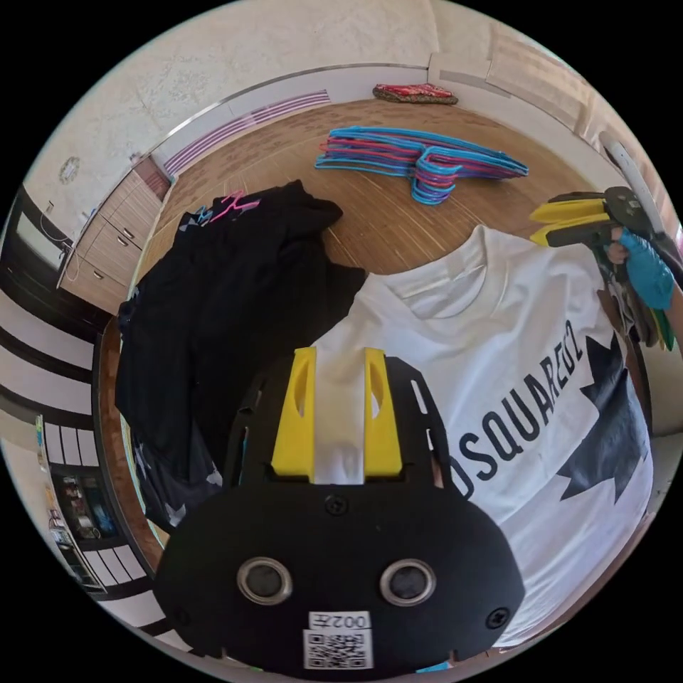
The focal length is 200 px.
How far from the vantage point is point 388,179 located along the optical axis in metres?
0.32

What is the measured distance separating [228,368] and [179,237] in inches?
16.45

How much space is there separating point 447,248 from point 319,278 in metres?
0.18

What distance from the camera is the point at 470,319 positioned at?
0.639 feet

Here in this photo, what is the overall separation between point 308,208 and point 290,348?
0.685 ft

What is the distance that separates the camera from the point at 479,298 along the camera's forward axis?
0.20 m

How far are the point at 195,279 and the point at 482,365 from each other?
0.44 metres

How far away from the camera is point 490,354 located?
180 millimetres

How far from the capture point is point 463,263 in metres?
0.22

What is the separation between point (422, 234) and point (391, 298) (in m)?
0.14

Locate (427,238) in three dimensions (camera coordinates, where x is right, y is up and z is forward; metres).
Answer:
(0.120, 0.156, 0.253)

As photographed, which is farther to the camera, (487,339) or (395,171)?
(395,171)

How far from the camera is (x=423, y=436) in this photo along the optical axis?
0.230ft

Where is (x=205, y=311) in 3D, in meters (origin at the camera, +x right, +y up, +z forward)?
(-0.199, 0.050, 0.244)

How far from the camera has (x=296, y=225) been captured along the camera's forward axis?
0.24m

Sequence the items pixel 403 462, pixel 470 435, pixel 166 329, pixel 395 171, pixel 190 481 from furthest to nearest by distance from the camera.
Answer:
pixel 395 171 > pixel 166 329 > pixel 190 481 > pixel 470 435 > pixel 403 462

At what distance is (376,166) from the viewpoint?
1.067 ft

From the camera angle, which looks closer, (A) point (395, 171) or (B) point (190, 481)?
(B) point (190, 481)

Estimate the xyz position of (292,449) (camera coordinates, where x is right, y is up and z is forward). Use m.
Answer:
(-0.019, -0.037, 0.066)

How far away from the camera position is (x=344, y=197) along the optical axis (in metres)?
0.31

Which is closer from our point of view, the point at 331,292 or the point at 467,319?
the point at 467,319

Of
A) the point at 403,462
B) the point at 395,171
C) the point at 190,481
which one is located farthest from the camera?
the point at 395,171

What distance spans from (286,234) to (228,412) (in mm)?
233
